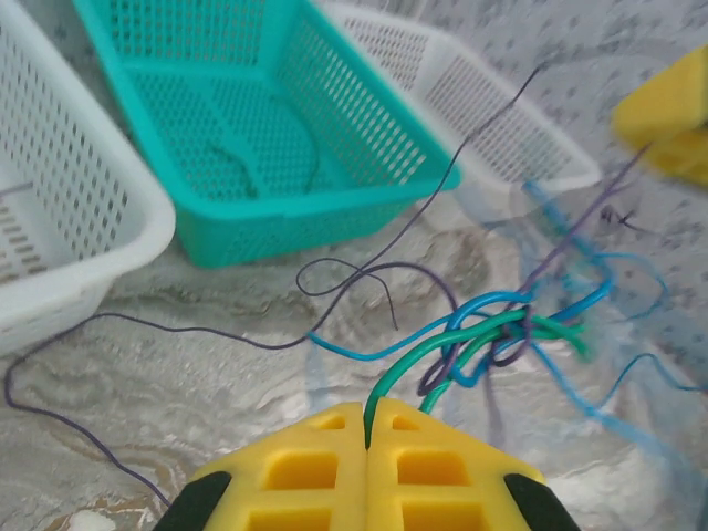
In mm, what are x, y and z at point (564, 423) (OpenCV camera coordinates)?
(189, 145, 397)

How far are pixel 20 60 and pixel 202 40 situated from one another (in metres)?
0.25

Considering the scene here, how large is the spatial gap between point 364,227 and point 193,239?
0.16 meters

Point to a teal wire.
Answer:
[389, 382]

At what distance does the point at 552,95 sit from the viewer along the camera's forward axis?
0.60 m

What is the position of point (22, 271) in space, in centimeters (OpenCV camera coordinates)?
(-21.9, 0.4, 28.0)

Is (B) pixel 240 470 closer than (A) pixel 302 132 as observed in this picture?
Yes

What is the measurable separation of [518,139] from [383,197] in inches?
14.76

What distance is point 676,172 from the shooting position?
0.626ft

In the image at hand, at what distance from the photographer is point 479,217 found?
0.49 meters

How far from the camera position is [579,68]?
572mm

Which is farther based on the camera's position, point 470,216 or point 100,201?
point 470,216

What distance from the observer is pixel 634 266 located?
1.959 feet

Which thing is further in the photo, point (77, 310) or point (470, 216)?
point (470, 216)

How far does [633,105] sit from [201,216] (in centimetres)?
21.9

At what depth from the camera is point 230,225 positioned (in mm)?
279

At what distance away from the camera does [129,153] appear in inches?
9.68

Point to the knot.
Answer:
(492, 337)

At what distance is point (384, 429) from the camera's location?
0.08 meters
